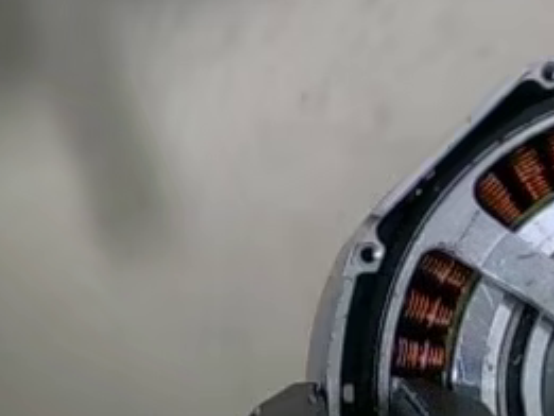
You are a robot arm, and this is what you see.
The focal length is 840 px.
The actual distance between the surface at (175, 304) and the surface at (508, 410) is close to 0.072 metres.
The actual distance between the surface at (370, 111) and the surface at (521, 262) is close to 0.067 metres.
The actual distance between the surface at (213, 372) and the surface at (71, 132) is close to 0.058 metres.
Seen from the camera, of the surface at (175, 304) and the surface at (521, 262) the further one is the surface at (175, 304).
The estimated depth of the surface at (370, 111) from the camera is 0.162 metres.
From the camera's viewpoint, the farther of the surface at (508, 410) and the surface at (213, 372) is the surface at (213, 372).
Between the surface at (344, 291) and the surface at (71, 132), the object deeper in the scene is the surface at (71, 132).
